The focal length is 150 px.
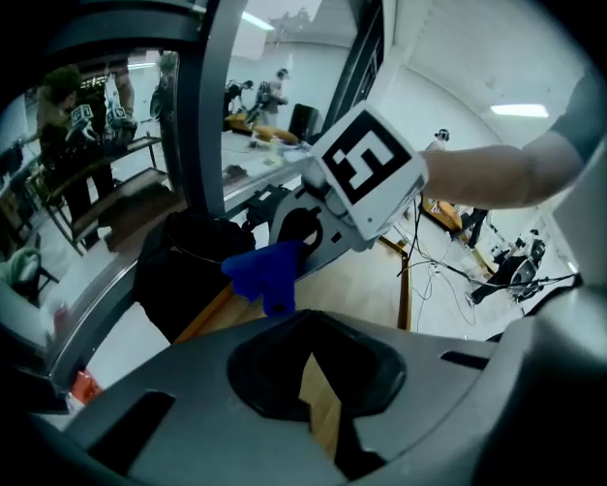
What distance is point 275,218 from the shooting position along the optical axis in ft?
0.615

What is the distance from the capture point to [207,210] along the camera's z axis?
1.427 ft

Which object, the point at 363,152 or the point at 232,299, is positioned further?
the point at 232,299

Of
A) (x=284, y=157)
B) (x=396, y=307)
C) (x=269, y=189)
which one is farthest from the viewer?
(x=284, y=157)

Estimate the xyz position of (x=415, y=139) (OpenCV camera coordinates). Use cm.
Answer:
(202.4, -187.4, 188.9)

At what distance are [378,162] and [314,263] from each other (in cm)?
11.7

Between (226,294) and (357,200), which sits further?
(226,294)

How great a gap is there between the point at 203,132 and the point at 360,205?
1.383 ft

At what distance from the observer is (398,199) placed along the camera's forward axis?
80 mm

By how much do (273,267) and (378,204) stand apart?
0.352 ft

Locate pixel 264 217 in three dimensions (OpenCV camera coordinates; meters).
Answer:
(-0.183, -0.121, 0.670)

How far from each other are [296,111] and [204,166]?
329.4cm

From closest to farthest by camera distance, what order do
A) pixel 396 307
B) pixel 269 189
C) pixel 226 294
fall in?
1. pixel 226 294
2. pixel 396 307
3. pixel 269 189

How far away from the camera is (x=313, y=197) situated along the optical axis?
0.505 feet

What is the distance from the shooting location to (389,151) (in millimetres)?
74

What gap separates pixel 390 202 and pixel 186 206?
2.142 ft

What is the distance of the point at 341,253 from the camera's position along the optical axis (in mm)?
146

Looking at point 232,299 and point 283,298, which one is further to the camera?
point 232,299

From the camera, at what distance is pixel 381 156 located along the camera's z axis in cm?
7.9

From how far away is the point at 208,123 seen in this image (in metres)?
0.266

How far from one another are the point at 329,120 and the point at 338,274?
1832 mm

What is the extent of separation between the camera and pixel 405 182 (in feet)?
0.243

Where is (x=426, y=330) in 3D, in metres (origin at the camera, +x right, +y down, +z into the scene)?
(1.066, 0.776, 0.928)
